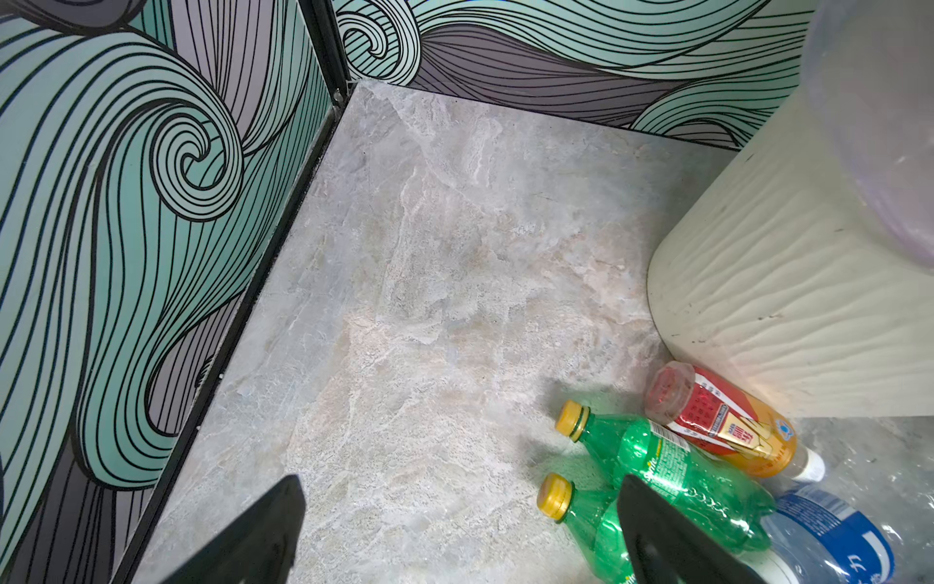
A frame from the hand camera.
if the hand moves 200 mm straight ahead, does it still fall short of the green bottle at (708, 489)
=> nope
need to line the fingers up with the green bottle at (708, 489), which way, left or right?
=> Pretty sure it's right.
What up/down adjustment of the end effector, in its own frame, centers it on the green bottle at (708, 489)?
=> You'd move 145 mm down.
